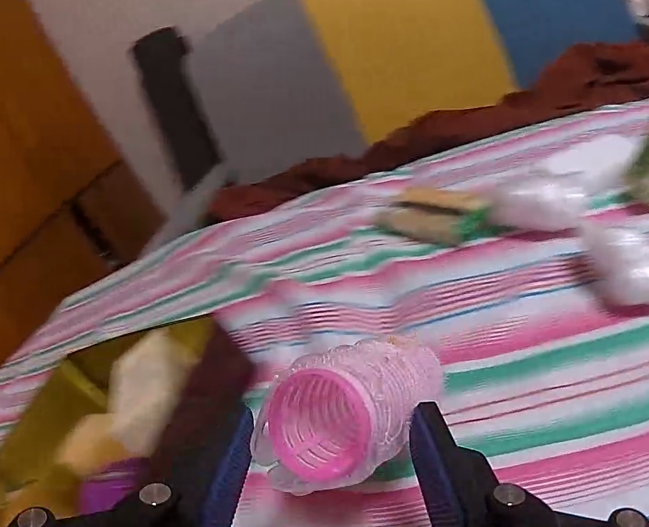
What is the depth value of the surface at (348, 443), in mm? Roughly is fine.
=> 109 mm
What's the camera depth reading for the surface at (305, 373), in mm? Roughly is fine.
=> 119 mm
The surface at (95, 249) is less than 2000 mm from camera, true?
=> yes
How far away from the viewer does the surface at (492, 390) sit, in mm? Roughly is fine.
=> 196 mm
